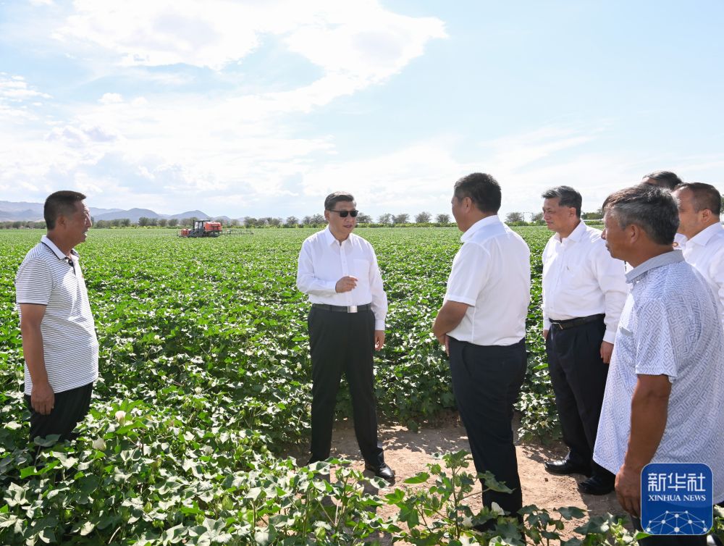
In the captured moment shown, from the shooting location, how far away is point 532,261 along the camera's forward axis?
15477 mm

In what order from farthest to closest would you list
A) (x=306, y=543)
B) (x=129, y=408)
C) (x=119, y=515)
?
(x=129, y=408) > (x=119, y=515) > (x=306, y=543)

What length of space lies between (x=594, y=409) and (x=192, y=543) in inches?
112

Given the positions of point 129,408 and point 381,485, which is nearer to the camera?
point 381,485

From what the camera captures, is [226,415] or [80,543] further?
[226,415]

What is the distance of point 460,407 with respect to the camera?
2994 mm

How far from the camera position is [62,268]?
2916mm

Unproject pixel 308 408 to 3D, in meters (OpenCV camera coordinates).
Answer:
(-0.53, 1.32, 4.77)

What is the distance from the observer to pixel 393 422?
16.6 feet

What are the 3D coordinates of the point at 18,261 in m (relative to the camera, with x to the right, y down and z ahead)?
(-12.72, -0.44, 18.00)

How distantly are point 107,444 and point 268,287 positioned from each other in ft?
25.9

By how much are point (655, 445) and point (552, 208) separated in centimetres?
223

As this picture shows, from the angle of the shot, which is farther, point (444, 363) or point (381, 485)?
point (444, 363)

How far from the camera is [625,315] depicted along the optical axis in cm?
200

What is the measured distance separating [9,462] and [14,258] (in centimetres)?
2031

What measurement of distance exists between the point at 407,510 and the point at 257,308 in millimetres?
6041

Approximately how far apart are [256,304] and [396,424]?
434cm

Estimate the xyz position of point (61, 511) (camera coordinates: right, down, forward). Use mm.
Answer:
(-1546, 1226, 2498)

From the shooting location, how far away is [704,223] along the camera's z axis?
134 inches

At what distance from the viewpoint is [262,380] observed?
16.1 feet

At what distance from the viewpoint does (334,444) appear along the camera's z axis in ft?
15.0

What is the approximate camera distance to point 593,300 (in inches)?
138

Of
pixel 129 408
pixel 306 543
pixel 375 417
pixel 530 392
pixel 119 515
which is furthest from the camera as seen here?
pixel 530 392
